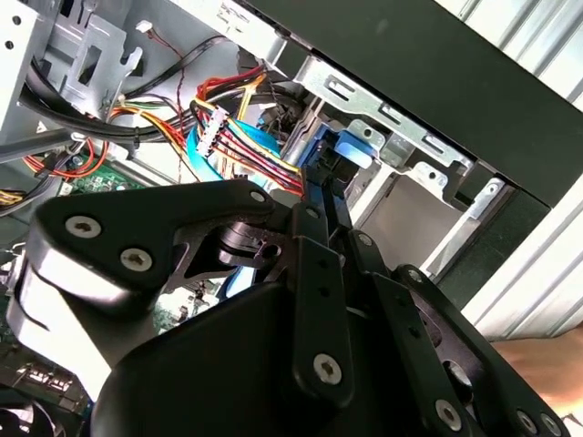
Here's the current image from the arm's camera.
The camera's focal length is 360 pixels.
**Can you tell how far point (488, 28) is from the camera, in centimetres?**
28.7 cm

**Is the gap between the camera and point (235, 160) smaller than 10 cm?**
No

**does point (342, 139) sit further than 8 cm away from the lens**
Yes

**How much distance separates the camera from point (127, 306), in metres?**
0.067 m

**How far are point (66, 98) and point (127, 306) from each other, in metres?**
0.239 m

